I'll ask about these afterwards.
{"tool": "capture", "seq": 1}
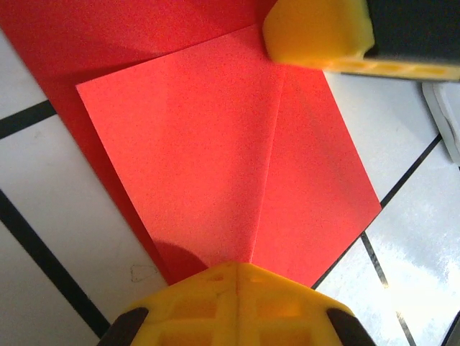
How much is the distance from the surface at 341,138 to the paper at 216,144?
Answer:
roughly 2.4 in
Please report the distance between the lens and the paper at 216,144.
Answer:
I'd say 3.7 in.
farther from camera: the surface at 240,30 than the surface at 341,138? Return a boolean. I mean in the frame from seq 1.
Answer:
False
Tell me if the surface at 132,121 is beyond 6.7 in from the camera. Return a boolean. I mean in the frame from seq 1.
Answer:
False
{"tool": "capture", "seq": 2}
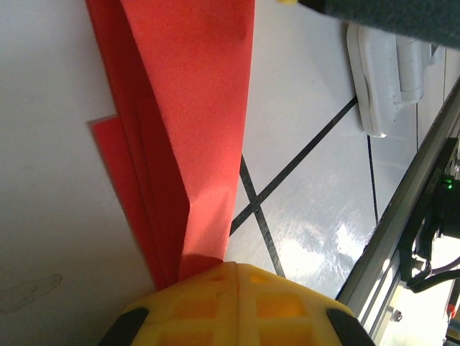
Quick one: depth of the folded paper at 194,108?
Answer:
About 2.7 in from the camera.
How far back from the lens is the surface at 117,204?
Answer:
2.6 in or so.
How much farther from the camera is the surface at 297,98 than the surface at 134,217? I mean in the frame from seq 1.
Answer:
I'd say 1.2 in.
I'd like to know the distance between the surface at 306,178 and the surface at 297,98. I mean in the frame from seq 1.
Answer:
Around 1.3 in.
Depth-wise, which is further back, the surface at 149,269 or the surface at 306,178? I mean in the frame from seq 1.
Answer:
The more distant is the surface at 306,178.
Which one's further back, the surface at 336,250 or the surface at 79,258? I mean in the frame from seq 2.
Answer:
The surface at 336,250 is further away.
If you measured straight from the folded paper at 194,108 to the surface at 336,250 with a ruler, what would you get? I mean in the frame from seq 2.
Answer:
It's about 4.9 in.
